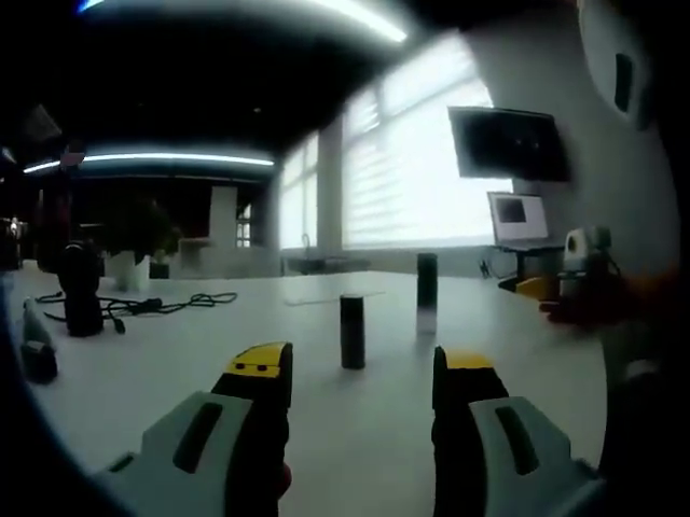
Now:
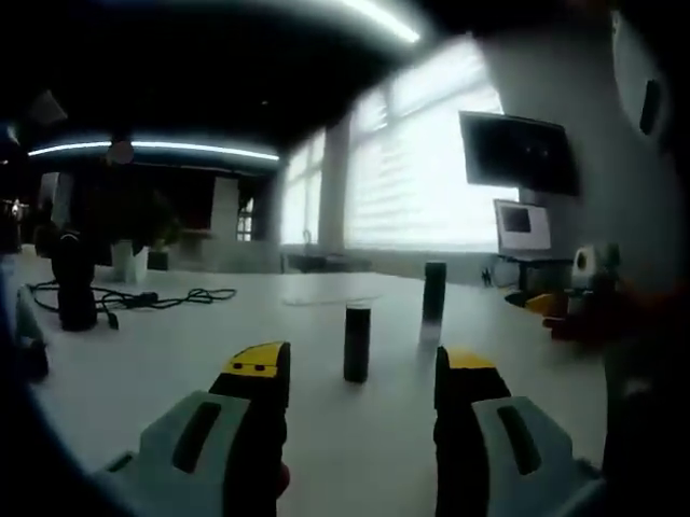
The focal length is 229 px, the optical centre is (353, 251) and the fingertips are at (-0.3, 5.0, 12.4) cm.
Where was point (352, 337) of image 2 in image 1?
[348, 326]
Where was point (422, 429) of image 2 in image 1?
[420, 423]
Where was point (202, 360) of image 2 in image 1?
[206, 359]
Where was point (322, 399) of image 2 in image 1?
[322, 390]
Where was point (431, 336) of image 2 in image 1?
[427, 327]
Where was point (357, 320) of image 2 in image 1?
[351, 309]
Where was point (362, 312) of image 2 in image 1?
[356, 301]
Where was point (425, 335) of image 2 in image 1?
[421, 327]
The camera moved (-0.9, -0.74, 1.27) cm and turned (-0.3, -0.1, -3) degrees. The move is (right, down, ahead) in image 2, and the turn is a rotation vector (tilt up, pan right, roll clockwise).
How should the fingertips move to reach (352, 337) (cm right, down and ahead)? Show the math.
Same point in image 1: (348, 326)
Lens distortion: small
Without the rotation = (348, 326) rotated by (0.3, 0.1, 3) degrees = (345, 324)
Parallax in y = 324 - 337 = -13 px
Pixels from centre = 324 - 251 = 73 px
Depth = (focal length · move down - pixels from centre · move ahead) / parallax = (229 · (-0.74) - 73 · 1.27) / (-13) = (-169.46 - 92.71) / (-13) = -262.17 / (-13) = 20.2 cm
Right of the camera ≈ 0.0 cm
Down from the camera ≈ 8.0 cm
Offset = (right, down, depth) - fingertips = (0.0, 8.0, 20.2) - (-0.3, 5.0, 12.4) = (0.3, 3.0, 7.8) cm
Would closing now pinch that exact spot? no
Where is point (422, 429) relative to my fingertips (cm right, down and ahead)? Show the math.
Same point in image 1: (420, 423)
Lens distortion: too large to triangulate
Depth by eye ≈ 13.6 cm
Right of the camera ≈ 5.5 cm
Down from the camera ≈ 14.3 cm
Offset = (right, down, depth) - fingertips = (5.5, 14.3, 13.6) - (-0.3, 5.0, 12.4) = (5.8, 9.3, 1.2) cm
Would closing now pinch that exact spot? no
